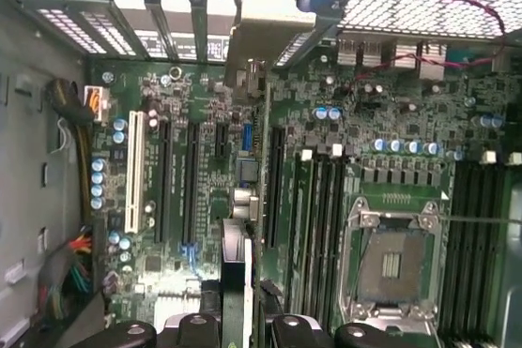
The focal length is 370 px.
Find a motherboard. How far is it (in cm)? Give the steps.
Position in the image: (349, 168)
Edges: (92, 167), (498, 223)
Span in pixels = √((498 - 92)² + (223 - 167)²) = 410 px
True span ≈ 30.9 cm
Depth = focal length · true span / span in pixels = 370 · 30.9 / 410 = 27.9 cm
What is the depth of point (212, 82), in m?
0.27
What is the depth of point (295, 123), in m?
0.27
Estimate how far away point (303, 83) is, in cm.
27.2
